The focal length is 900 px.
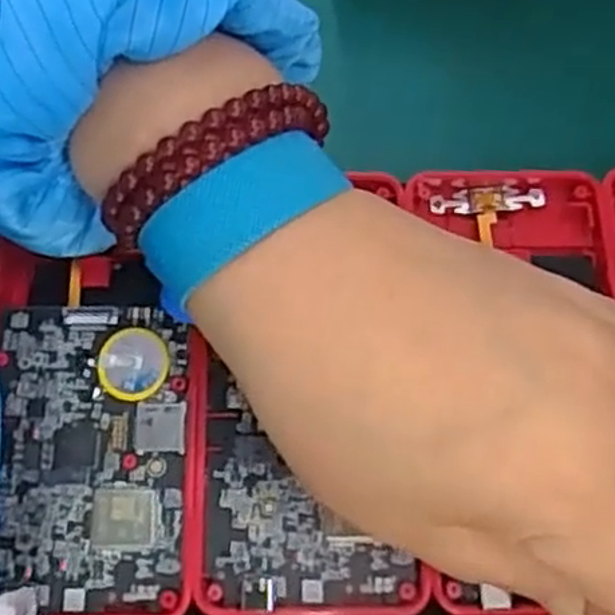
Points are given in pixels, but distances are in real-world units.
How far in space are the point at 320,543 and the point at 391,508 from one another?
62mm

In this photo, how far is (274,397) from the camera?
0.20 m

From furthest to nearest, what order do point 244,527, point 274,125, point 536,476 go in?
point 244,527 > point 274,125 > point 536,476

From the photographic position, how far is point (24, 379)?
262 millimetres

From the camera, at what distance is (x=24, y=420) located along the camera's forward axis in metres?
0.26

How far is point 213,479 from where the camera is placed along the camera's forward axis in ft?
0.85

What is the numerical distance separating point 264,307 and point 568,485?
0.07 m

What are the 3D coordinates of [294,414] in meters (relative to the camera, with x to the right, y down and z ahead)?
(-0.003, 0.022, 0.199)

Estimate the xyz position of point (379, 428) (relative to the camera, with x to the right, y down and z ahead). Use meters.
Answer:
(0.015, 0.024, 0.191)

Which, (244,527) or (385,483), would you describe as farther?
(244,527)

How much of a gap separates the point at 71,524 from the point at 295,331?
10.0 centimetres

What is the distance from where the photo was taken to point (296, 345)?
195 mm

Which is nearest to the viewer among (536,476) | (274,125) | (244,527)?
(536,476)

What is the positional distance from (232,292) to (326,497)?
0.05 meters

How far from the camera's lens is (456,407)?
0.19 m

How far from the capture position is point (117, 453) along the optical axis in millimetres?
259

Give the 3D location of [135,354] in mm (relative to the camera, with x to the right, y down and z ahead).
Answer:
(-49, 13, 262)

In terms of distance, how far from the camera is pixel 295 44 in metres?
0.24

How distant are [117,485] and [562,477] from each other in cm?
12.6

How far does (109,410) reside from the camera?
0.26 metres

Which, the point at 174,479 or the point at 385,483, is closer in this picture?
the point at 385,483

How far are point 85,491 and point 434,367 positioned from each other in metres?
0.12

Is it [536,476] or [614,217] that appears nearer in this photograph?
[536,476]
